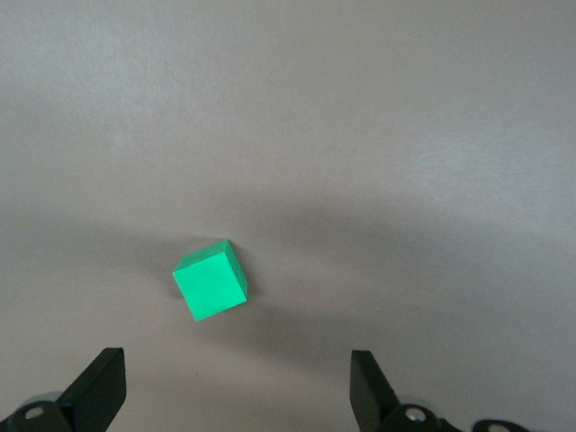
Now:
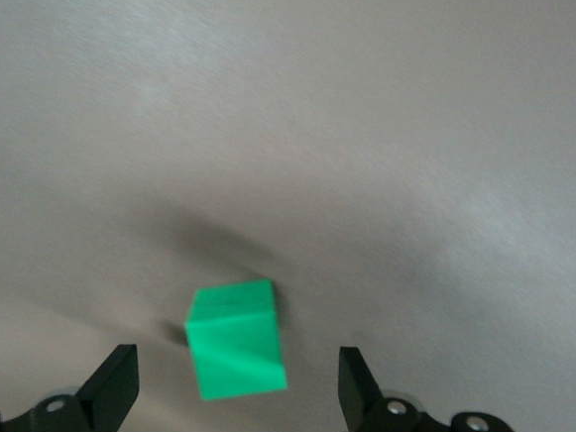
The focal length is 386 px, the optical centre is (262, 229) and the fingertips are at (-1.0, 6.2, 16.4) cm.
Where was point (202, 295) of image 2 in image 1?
[184, 258]
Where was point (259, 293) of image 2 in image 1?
[219, 246]
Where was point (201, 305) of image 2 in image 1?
[183, 263]
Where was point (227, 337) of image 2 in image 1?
[200, 274]
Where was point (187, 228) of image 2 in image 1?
[163, 219]
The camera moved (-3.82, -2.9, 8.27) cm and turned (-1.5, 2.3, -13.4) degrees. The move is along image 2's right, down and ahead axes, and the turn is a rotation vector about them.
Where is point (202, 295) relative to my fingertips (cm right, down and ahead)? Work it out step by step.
In image 1: (184, 258)
Lens distortion: small
With the camera's turn undone = (184, 258) rotated by (1.5, -2.3, 13.4) degrees = (164, 227)
Disparity in y = 227 - 295 = -68 px
Pixels from centre = 227 - 229 = -2 px
Depth = (focal length * move down - pixels from centre * move ahead) / disparity = (386 * (-2.9) - (-2) * 8.27) / (-68) = (-1119.4 - (-16.54)) / (-68) = -1102.86 / (-68) = 16.2 cm
Right of the camera = (x - centre x) * depth / focal length = (202 - 262) * 16.2 / 386 = -2.5 cm
Down from the camera = (y - centre y) * depth / focal length = (295 - 229) * 16.2 / 386 = 2.8 cm
Offset = (right, down, depth) - fingertips = (-2.5, 2.8, 16.2) - (-1.0, 6.2, 16.4) = (-1.5, -3.4, -0.2) cm
Would closing now pinch that exact spot? no
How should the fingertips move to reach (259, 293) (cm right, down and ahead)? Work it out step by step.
In image 1: (219, 246)
Lens distortion: small
With the camera's turn undone = (219, 246) rotated by (1.5, -2.3, 13.4) degrees = (202, 224)
Disparity in y = 224 - 293 = -69 px
Pixels from centre = 224 - 229 = -5 px
Depth = (focal length * move down - pixels from centre * move ahead) / disparity = (386 * (-2.9) - (-5) * 8.27) / (-69) = (-1119.4 - (-41.35)) / (-69) = -1078.05 / (-69) = 15.6 cm
Right of the camera = (x - centre x) * depth / focal length = (259 - 262) * 15.6 / 386 = -0.1 cm
Down from the camera = (y - centre y) * depth / focal length = (293 - 229) * 15.6 / 386 = 2.6 cm
Offset = (right, down, depth) - fingertips = (-0.1, 2.6, 15.6) - (-1.0, 6.2, 16.4) = (0.9, -3.6, -0.8) cm
Would closing now pinch that exact spot? no
